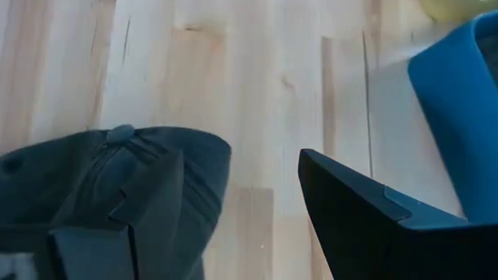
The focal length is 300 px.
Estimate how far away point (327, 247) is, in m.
0.085
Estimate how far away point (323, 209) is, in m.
0.087
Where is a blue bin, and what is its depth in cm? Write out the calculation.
Location: (452, 79)
Edge pixels: (459, 27), (459, 198)
Size in the image = 198 - 27 = 171 px
Actual size ≈ 15.0 cm
Distance = focal length * actual size / size in the image = 300 * 15.0 / 171 = 26.3 cm
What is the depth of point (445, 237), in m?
0.047
